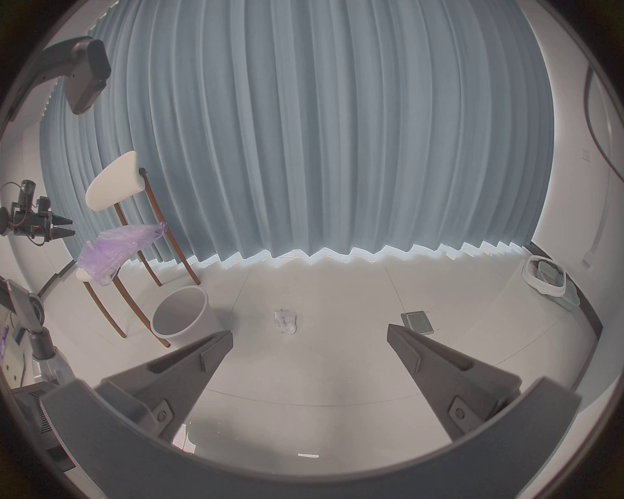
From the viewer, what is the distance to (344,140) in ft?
2.25

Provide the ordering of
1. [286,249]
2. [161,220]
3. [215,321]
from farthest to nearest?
1. [286,249]
2. [161,220]
3. [215,321]

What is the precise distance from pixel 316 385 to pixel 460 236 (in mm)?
1273

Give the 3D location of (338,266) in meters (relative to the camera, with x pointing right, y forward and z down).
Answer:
(0.155, 1.000, 0.092)

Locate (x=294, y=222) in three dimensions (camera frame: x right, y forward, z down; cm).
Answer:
(-10.5, 96.4, -16.2)

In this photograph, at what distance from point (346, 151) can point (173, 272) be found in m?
1.36

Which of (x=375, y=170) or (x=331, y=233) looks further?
(x=331, y=233)

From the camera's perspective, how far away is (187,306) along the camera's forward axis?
1.812 ft

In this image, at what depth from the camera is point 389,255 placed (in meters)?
1.06

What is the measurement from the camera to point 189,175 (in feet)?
2.65

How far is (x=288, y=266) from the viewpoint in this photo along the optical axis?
3.368 feet

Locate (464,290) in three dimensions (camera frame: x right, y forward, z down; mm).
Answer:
(831, 721, 219)

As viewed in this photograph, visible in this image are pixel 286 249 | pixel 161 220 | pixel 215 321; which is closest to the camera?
pixel 215 321

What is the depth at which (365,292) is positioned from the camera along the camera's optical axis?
2.628 feet

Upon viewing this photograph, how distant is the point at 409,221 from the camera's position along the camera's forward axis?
92.0 cm

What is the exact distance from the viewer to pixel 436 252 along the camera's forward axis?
40.99 inches

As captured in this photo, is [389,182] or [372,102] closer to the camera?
[372,102]

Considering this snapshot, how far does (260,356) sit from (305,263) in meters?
0.60

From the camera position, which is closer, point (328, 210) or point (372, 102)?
point (372, 102)

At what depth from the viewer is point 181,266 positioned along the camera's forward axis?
107.4cm

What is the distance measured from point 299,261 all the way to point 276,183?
490 mm

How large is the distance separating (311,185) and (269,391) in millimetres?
883

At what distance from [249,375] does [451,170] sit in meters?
1.38
